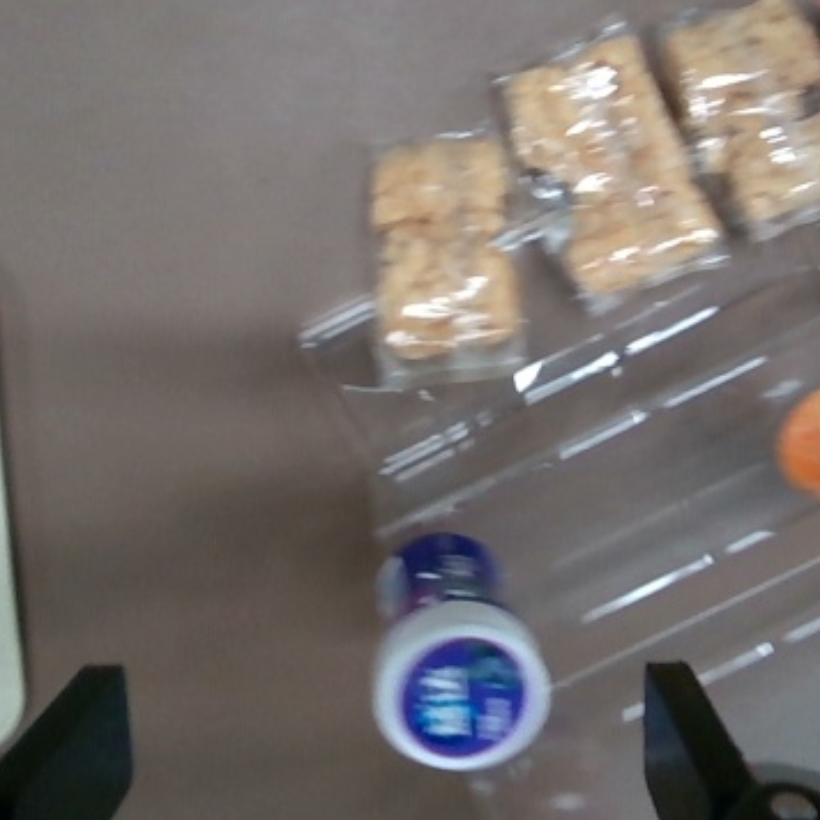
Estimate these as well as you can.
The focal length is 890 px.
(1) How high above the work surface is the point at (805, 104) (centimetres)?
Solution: 3.7 cm
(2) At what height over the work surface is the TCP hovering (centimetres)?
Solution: 29.3 cm
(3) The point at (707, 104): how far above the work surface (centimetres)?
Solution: 3.2 cm
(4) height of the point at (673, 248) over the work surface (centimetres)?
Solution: 5.5 cm
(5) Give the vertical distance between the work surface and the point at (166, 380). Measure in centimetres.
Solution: 0.0 cm
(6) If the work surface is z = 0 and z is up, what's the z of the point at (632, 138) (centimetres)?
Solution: 4.0 cm
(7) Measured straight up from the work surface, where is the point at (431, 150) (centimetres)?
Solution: 1.9 cm
